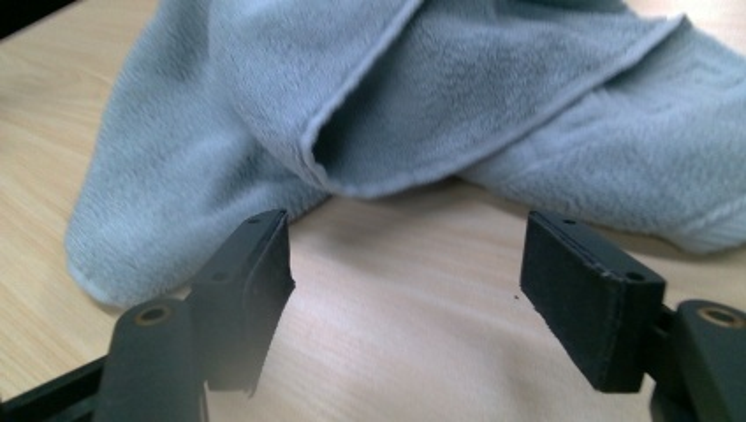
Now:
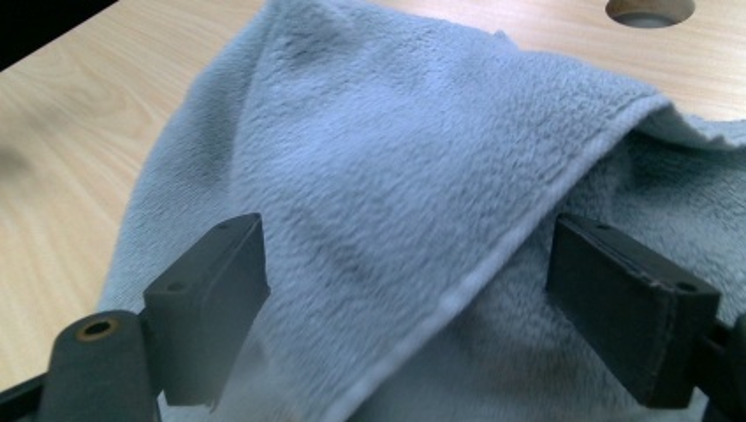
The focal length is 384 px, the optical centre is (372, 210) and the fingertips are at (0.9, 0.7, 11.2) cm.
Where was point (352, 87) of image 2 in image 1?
out of view
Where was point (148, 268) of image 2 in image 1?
[132, 148]
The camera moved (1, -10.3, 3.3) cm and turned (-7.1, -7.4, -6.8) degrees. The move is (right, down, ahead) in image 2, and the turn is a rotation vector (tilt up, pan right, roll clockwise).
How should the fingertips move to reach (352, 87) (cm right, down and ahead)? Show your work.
Same point in image 1: out of view, so can't triangulate
Depth ≈ 16.8 cm
Right of the camera = (x − centre x) × depth / focal length = (352 − 372) × 16.8 / 384 = -0.9 cm
Down from the camera = (y − centre y) × depth / focal length = (87 − 210) × 16.8 / 384 = -5.4 cm
Offset = (right, down, depth) − fingertips = (-0.9, -5.4, 16.8) − (0.9, 0.7, 11.2) = (-1.8, -6.1, 5.6) cm
Is that point where the fingertips would close? no
